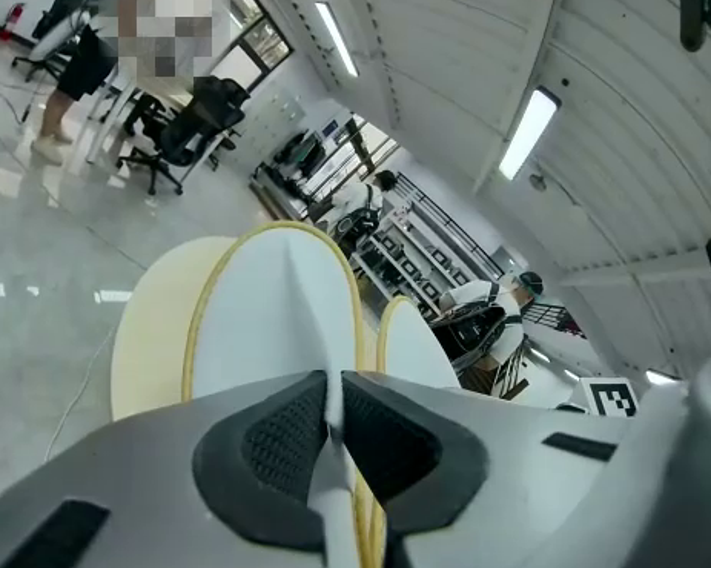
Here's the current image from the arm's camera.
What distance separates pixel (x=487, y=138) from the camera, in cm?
237.6
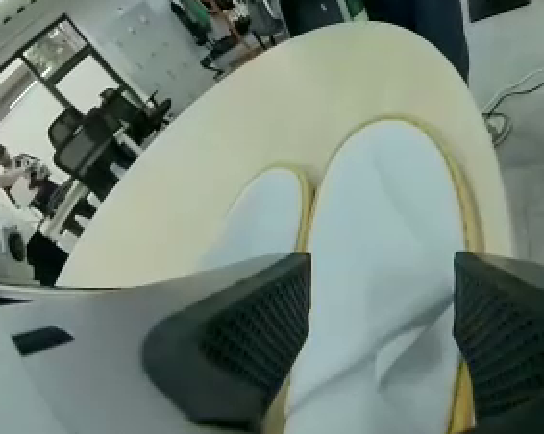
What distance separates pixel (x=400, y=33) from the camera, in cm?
27.2
